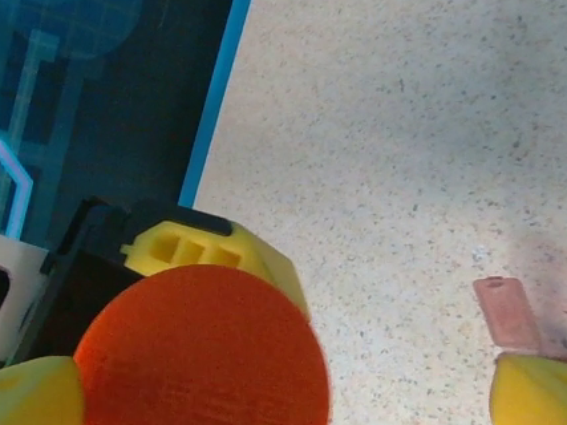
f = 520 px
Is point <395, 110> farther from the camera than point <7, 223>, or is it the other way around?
Point <7, 223>.
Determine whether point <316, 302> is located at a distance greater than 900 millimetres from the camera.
No.
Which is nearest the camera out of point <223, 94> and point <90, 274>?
Point <90, 274>.
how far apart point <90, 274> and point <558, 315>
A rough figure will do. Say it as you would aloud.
Two hundred thirty-seven millimetres.
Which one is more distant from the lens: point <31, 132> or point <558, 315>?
Point <31, 132>.
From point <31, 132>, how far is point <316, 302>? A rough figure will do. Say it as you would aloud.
Four hundred fifty-five millimetres.
